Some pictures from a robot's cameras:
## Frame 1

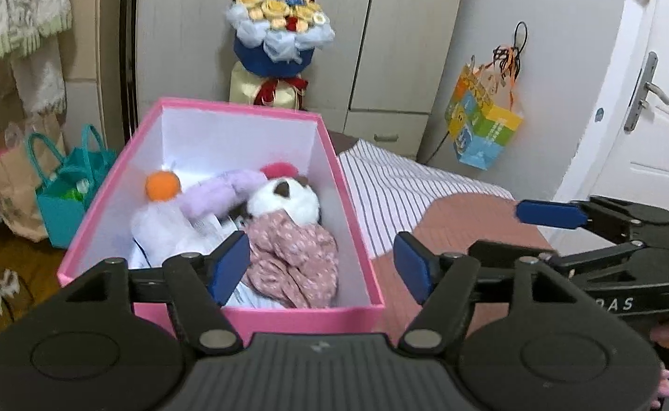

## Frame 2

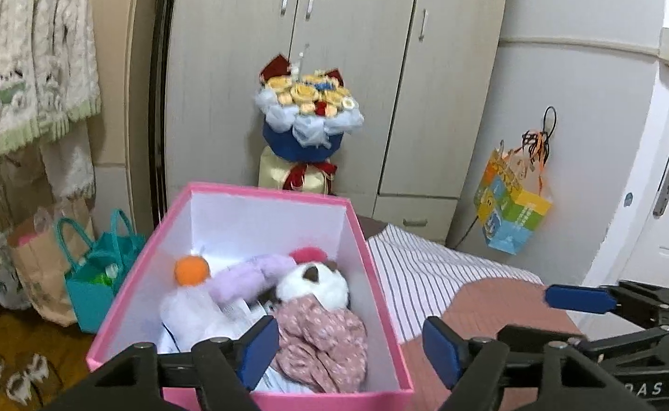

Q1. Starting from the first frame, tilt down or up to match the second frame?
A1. up

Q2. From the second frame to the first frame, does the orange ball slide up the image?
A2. yes

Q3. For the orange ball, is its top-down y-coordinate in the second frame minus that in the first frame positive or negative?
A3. positive

